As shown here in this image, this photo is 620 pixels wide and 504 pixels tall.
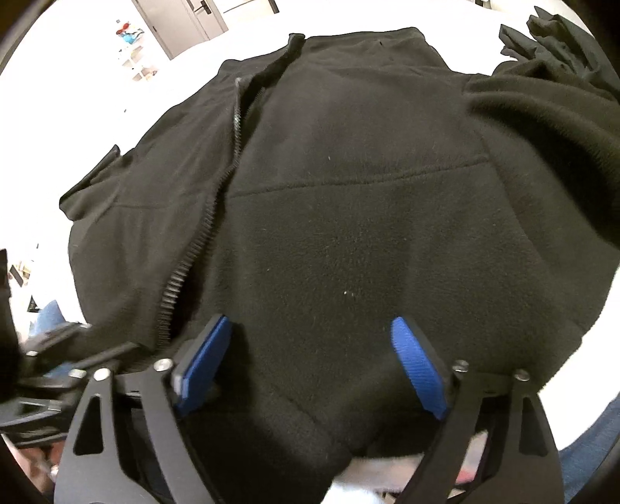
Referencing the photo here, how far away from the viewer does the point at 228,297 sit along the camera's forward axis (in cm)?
15.4

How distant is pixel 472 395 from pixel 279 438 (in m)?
0.085

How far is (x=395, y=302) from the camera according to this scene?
11.8 cm

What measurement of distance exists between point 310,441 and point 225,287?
0.112 meters

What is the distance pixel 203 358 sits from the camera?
0.080 m

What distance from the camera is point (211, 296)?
0.157 metres

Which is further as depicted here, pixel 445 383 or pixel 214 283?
pixel 214 283

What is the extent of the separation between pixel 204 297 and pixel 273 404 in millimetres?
91

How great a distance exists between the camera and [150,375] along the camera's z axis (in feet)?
0.206

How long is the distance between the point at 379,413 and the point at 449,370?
41 millimetres

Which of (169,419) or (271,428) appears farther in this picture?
(271,428)

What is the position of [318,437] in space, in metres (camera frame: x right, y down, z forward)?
(0.003, 0.083, 0.086)

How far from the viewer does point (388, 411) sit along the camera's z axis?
0.087 metres

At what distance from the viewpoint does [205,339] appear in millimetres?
90

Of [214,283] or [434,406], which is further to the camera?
[214,283]

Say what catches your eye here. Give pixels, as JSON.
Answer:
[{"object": "black fleece jacket", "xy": [367, 213]}, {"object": "grey door", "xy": [186, 20]}]

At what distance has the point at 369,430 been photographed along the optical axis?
8.4 cm

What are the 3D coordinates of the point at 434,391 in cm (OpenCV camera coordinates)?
(4.0, 4.4, 6.2)
